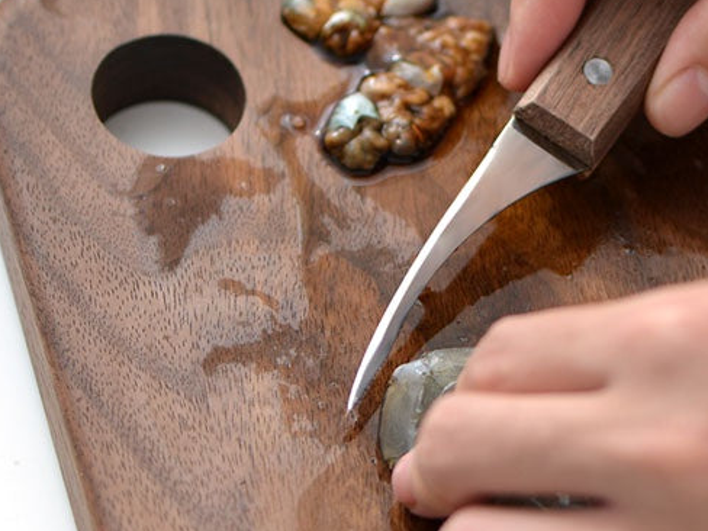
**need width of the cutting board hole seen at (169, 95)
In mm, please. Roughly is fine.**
32

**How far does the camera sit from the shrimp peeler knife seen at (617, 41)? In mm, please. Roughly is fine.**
425

